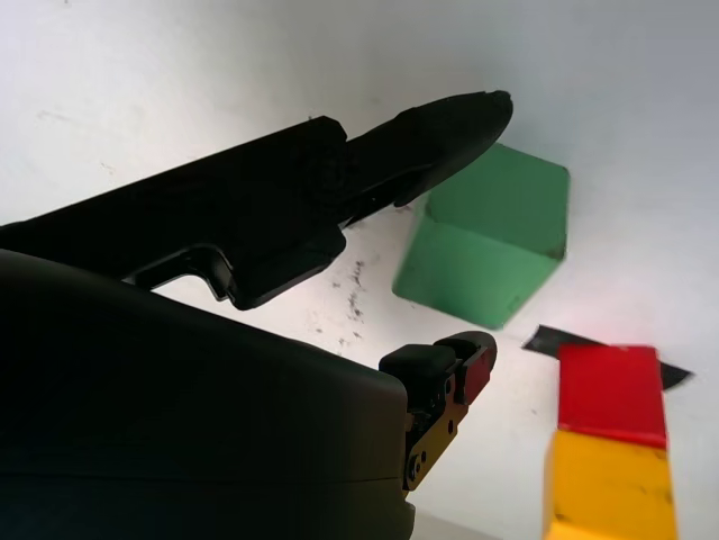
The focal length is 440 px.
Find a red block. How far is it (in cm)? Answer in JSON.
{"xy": [610, 385], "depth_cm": 22.3}
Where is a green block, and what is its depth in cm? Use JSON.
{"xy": [488, 244], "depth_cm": 13.9}
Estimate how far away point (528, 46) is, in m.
0.137
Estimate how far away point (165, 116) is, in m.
0.207
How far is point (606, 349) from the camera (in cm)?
23.6
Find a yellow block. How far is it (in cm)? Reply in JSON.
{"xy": [608, 488], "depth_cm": 19.7}
